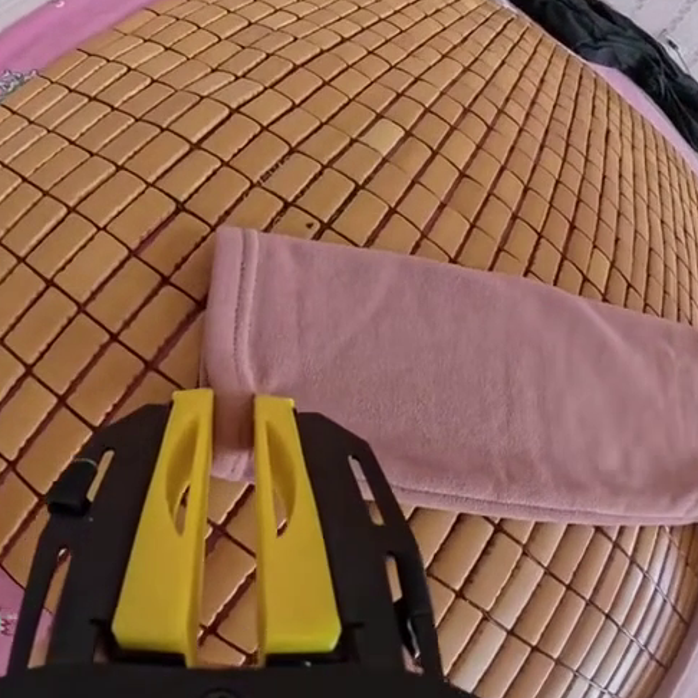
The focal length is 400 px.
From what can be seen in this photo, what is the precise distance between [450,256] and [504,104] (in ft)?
0.73

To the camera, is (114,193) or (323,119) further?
(323,119)

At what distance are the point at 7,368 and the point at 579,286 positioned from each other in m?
0.37

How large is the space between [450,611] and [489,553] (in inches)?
1.44

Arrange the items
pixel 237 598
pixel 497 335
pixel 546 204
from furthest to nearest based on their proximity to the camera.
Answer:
pixel 546 204, pixel 497 335, pixel 237 598

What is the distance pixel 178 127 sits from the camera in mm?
224

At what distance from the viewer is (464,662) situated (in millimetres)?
176

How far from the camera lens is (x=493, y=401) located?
198mm

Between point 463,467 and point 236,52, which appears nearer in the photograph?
point 463,467

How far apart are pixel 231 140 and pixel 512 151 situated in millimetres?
229

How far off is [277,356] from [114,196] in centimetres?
13.6

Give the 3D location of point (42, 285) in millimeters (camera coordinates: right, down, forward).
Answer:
(-154, -37, 167)

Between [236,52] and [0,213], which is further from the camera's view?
[236,52]

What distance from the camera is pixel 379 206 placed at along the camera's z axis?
247 mm

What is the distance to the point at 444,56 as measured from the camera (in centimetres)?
34.9

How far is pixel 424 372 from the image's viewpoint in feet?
0.63

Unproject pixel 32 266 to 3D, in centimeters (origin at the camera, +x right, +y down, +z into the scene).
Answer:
(-16.2, -4.9, 16.7)

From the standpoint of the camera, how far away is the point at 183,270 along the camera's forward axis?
0.635 ft

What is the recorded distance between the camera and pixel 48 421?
0.15 meters

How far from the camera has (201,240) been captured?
7.96 inches

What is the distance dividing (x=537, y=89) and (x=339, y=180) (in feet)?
1.05

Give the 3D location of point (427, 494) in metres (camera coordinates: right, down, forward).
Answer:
(0.038, 0.065, 0.179)

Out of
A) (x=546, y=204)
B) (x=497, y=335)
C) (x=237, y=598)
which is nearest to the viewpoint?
(x=237, y=598)
